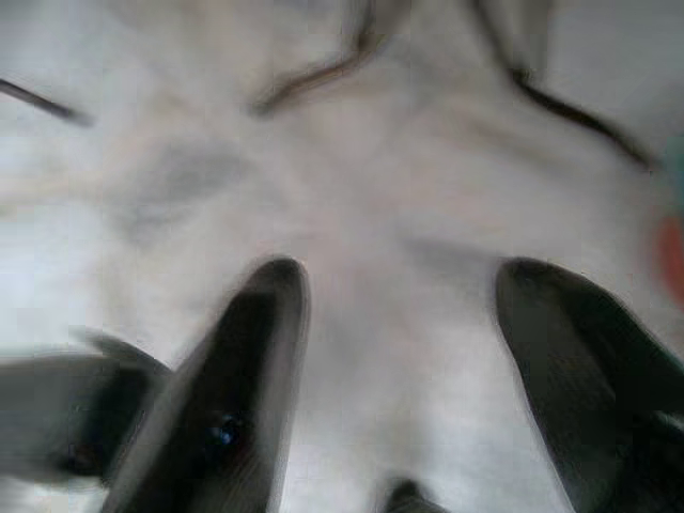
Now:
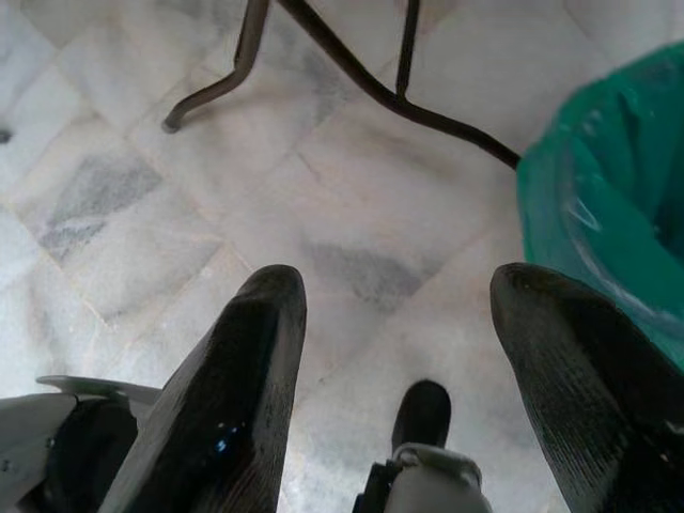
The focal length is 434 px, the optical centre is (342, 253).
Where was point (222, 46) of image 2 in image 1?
[316, 35]
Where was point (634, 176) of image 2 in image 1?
out of view
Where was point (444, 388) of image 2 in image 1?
hidden
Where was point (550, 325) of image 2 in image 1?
on the gripper
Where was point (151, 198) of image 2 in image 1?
[240, 187]
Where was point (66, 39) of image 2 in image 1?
[146, 24]
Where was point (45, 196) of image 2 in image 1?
[127, 183]
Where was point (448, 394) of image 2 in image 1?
hidden
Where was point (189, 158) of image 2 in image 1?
[280, 148]
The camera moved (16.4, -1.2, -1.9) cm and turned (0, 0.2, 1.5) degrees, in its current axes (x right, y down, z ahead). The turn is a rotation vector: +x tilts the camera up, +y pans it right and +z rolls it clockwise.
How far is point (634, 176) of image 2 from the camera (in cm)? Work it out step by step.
Match in image 1: out of view, so can't triangulate
Estimated depth ≈ 42.7 cm
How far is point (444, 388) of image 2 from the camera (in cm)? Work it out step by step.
Match in image 1: hidden, so can't triangulate
Estimated depth ≈ 62.8 cm
